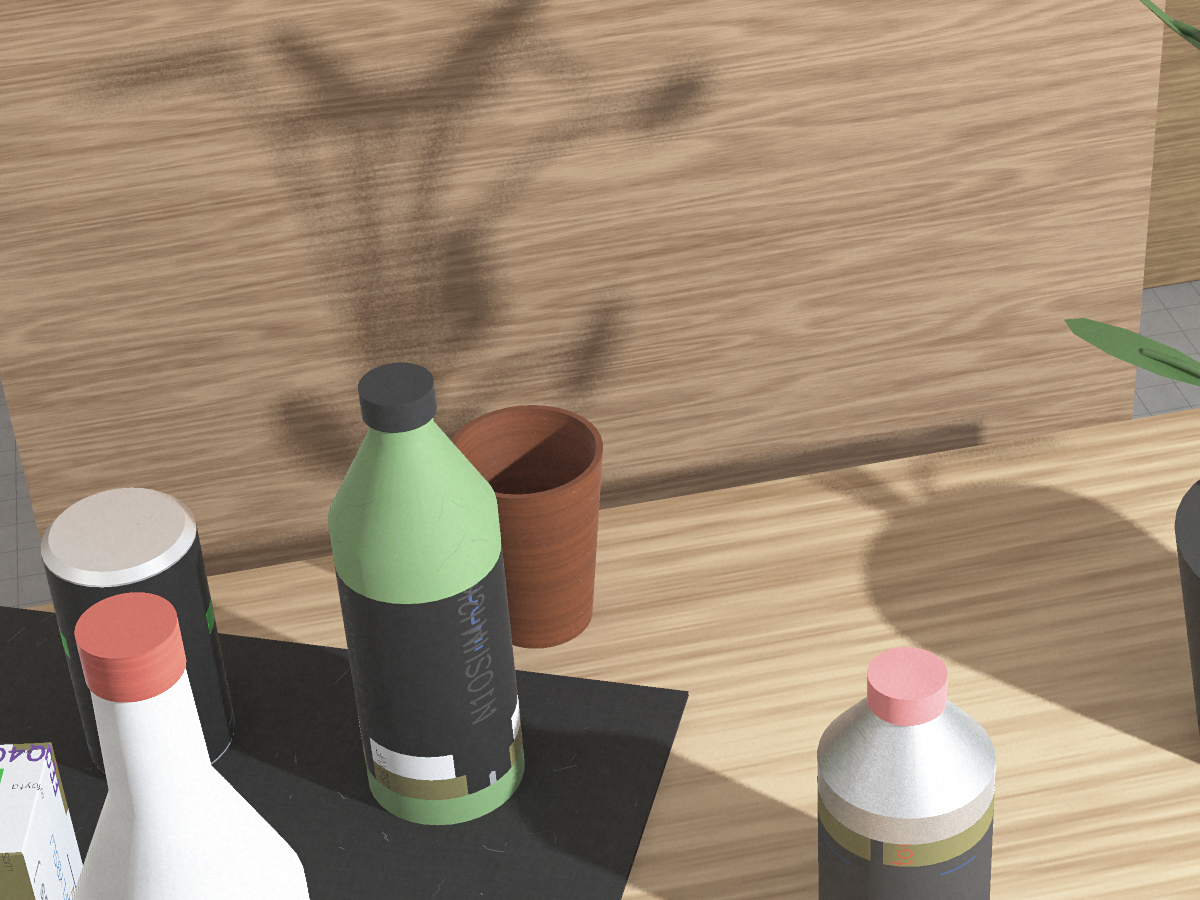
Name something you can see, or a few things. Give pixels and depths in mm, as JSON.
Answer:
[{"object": "bottle", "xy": [905, 790], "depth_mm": 938}]

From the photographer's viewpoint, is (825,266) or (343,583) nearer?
(343,583)

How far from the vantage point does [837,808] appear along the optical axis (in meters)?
0.954

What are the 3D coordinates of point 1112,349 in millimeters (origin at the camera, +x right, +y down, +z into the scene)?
(211, -41, 1033)

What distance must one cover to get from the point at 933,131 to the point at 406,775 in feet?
2.186

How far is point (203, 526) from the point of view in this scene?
162.5 centimetres

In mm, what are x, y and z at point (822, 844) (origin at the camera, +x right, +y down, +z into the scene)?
(87, 154, 980)

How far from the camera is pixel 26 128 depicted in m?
1.441

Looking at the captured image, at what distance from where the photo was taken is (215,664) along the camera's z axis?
109.8 centimetres

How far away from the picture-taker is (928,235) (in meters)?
1.607

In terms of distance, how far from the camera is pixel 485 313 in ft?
5.166

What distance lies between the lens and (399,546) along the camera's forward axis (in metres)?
0.995

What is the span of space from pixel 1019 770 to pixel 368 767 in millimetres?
283

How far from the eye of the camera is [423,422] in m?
0.985

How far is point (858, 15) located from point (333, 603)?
20.81 inches

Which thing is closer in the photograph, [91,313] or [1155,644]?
[1155,644]

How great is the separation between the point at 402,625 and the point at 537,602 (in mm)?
149

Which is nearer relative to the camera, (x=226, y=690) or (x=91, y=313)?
(x=226, y=690)
